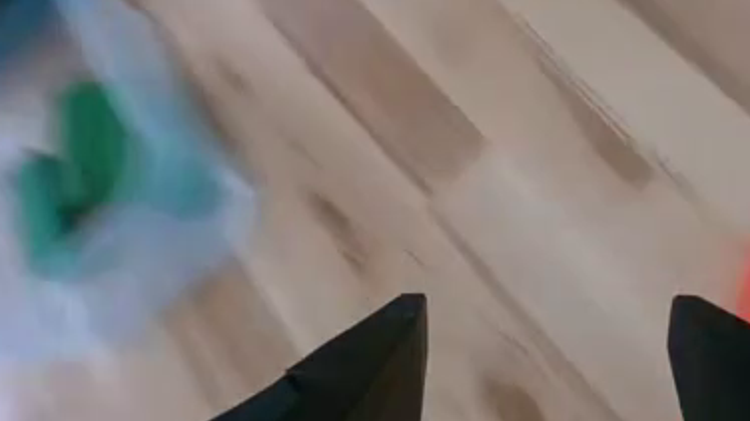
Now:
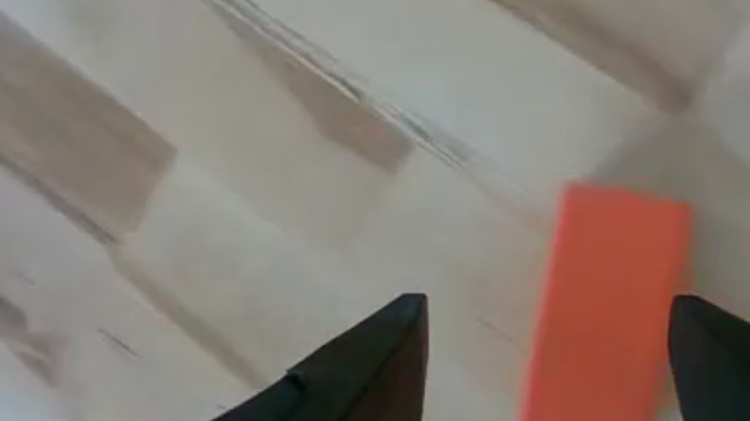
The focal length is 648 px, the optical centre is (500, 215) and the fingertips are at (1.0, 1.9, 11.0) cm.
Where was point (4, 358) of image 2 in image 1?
[330, 252]
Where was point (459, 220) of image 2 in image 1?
[680, 230]
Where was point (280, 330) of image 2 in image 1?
[537, 277]
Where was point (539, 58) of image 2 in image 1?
out of view
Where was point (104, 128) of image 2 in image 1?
[440, 117]
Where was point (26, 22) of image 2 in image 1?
[398, 35]
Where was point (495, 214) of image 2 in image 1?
[705, 231]
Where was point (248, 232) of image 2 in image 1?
[529, 207]
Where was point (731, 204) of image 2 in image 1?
out of view
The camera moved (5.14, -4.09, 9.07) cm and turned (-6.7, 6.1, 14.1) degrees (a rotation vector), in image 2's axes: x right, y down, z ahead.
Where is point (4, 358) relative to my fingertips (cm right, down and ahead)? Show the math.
Same point in image 1: (330, 252)
Lens distortion: small
Corrected for the turn = (330, 252) rotated by (6.7, -6.1, -14.1) degrees = (261, 227)
Shift in x = 261 - 4 = 257 px
Pixels from centre = 261 - 500 = -239 px
Depth = (focal length * move right - pixels from centre * move ahead) / shift = (648 * 5.14 - (-239) * 9.07) / 257 = (3330.72 - (-2167.73)) / 257 = 5498.45 / 257 = 21.4 cm
Right of the camera ≈ -16.6 cm
Down from the camera ≈ 4.8 cm
From the fingertips = (right, down, depth) - fingertips = (-16.6, 4.8, 21.4) - (1.0, 1.9, 11.0) = (-17.6, 2.9, 10.4) cm
Between the fingers? no
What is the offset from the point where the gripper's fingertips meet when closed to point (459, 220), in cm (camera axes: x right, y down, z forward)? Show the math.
Same point in image 1: (680, 230)
Lens distortion: small
Corrected for the turn = (680, 230) rotated by (6.7, -6.1, -14.1) degrees = (598, 120)
Shift in x = 598 - 459 = 139 px
Pixels from centre = 598 - 500 = 98 px
Depth = (focal length * move right - pixels from centre * move ahead) / shift = (648 * 5.14 - 98 * 9.07) / 139 = (3330.72 - 888.86) / 139 = 2441.86 / 139 = 17.6 cm
Right of the camera = (x - centre x) * depth / focal length = (459 - 500) * 17.6 / 648 = -1.1 cm
Down from the camera = (y - centre y) * depth / focal length = (220 - 215) * 17.6 / 648 = 0.1 cm
From the fingertips = (right, down, depth) - fingertips = (-1.1, 0.1, 17.6) - (1.0, 1.9, 11.0) = (-2.1, -1.8, 6.6) cm
Between the fingers? no
